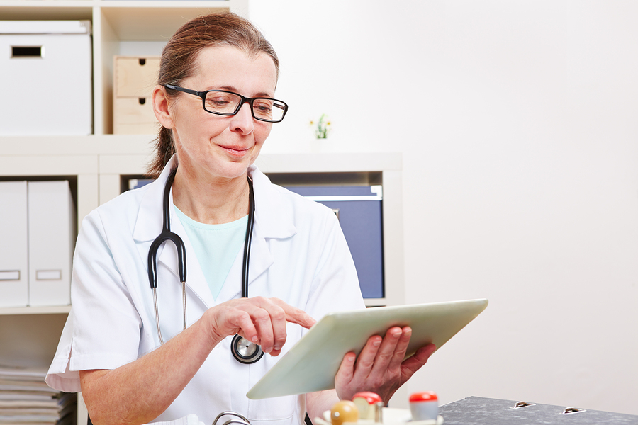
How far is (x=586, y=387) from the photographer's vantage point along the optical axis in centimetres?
209

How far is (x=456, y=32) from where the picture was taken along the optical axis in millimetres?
2102

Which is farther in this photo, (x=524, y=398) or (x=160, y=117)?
(x=524, y=398)

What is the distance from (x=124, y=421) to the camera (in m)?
0.88

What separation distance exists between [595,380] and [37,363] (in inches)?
81.9

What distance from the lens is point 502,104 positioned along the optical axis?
83.0 inches

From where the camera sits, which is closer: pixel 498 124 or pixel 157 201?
pixel 157 201

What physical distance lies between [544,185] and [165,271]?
161cm

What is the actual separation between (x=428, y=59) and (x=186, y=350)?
64.9 inches

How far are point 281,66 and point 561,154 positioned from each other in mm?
1159

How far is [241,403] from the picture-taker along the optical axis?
99cm

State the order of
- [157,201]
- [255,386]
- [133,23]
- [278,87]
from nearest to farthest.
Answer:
[255,386], [157,201], [133,23], [278,87]

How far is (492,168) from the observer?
82.4 inches

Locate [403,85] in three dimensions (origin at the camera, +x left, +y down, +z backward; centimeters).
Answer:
(-33, -50, -208)

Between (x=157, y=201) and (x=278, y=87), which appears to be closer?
(x=157, y=201)

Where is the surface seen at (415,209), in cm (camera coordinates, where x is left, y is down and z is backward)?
(-38, -1, -207)

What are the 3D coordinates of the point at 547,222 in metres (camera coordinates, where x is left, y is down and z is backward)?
(-0.90, 0.04, -2.11)

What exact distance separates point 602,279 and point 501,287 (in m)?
0.41

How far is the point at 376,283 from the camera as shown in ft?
5.28

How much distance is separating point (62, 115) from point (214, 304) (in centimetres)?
89

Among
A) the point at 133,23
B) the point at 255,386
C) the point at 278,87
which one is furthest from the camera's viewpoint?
the point at 278,87

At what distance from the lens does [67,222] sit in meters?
1.54

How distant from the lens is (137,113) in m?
1.59
